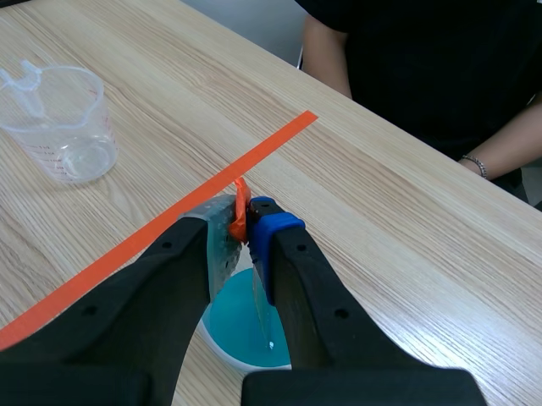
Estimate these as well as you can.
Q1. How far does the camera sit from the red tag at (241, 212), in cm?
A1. Close to 12.4cm.

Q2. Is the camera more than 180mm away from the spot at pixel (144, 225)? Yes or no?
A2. Yes.

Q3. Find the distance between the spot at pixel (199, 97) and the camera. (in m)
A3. It's about 0.437m away.

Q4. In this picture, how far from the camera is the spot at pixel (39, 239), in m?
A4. Close to 0.306m.

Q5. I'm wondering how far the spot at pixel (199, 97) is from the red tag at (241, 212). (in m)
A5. I'd say 0.355m.

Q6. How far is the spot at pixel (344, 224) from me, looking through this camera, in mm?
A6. It's about 341mm away.

